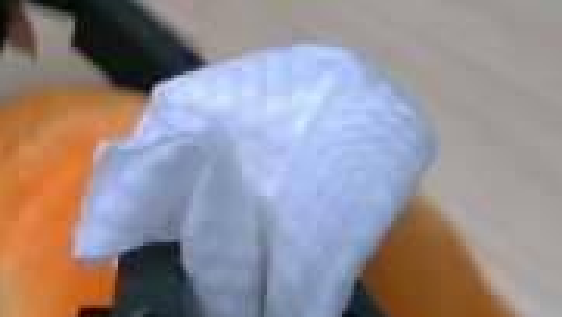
viewer distance to the plush toy at [7, 203] - 10.3 cm.
viewer distance to the crumpled white tissue at [274, 175] - 8.7 cm.
viewer distance to the spot at [541, 284] - 21.0 cm.
viewer distance to the spot at [445, 29] - 29.4 cm.
viewer distance to the spot at [215, 175] - 8.4 cm.
viewer distance to the spot at [82, 26] - 16.1 cm.
Euclidean distance the crumpled white tissue at [274, 175] to the plush toy at [7, 203] - 4.5 cm.
the spot at [206, 116] camera depth - 8.9 cm.
